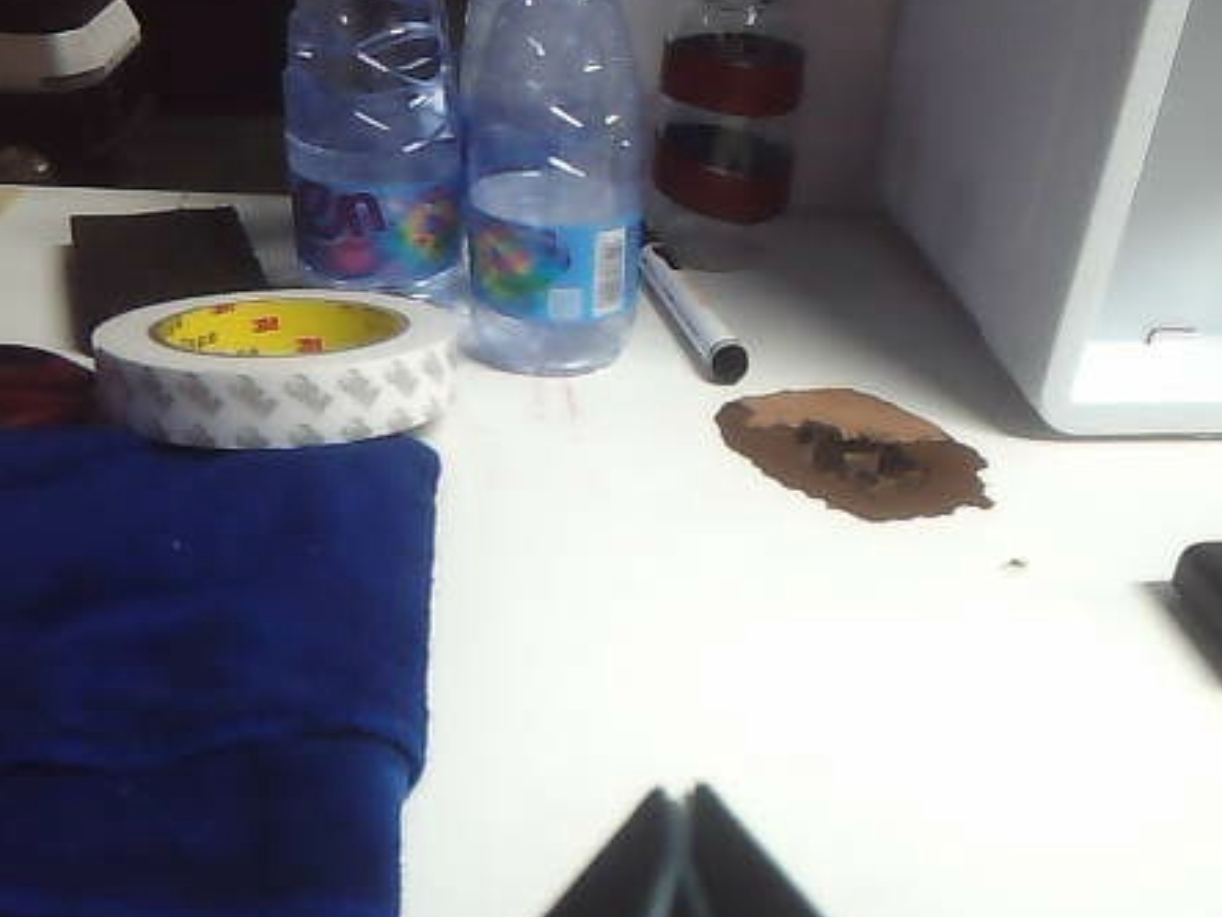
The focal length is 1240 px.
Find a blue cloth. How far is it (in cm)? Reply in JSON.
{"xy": [100, 711], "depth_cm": 28.1}
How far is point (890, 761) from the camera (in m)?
0.324
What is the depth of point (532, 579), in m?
0.379
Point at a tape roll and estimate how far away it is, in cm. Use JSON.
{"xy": [273, 367], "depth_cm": 38.0}
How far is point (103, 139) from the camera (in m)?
2.220
